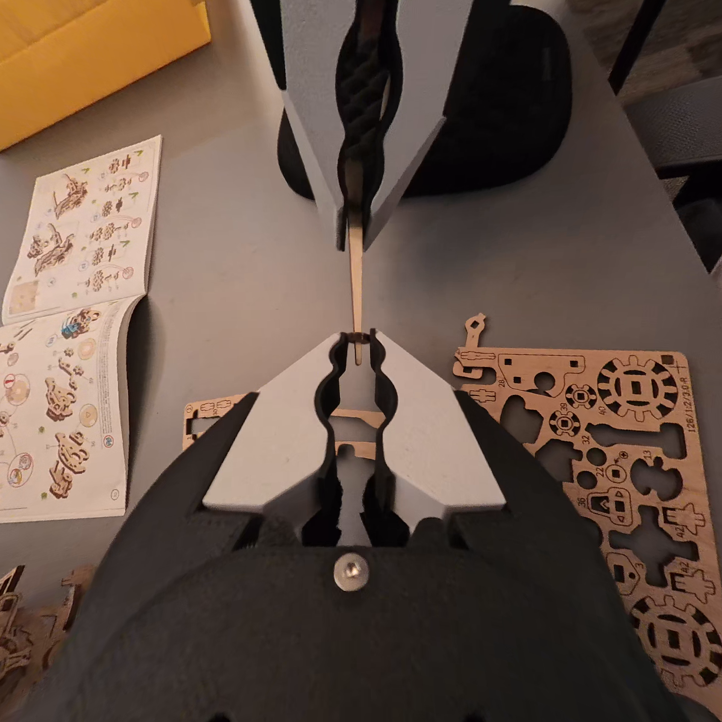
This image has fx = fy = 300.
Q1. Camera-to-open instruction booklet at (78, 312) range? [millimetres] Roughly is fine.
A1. 226 millimeters

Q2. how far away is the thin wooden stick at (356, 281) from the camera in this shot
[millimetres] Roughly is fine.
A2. 141 millimeters

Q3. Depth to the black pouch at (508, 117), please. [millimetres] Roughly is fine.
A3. 170 millimeters

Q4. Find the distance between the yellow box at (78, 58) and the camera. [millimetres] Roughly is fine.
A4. 266 millimeters

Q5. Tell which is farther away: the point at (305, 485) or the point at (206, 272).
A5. the point at (206, 272)

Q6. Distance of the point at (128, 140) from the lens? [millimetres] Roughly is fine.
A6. 274 millimeters

